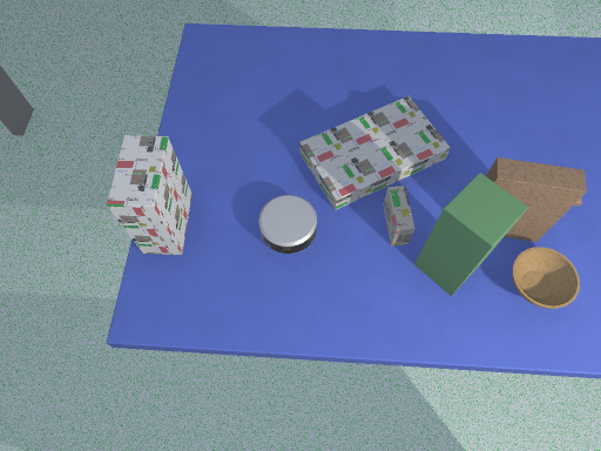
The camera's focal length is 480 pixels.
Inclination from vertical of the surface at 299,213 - 90 degrees
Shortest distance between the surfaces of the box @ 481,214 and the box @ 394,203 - 2.7 cm
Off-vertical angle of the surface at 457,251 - 0 degrees
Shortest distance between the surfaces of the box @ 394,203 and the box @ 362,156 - 2.5 cm
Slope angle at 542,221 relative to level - 90 degrees
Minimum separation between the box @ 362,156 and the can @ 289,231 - 3.6 cm
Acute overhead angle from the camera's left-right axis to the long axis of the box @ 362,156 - 27 degrees
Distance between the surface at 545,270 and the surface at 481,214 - 21.5 cm
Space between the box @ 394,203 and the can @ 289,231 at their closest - 10.7 cm
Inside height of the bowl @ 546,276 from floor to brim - 3.1 cm
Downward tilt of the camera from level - 63 degrees
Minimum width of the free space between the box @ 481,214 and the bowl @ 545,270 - 3.4 cm
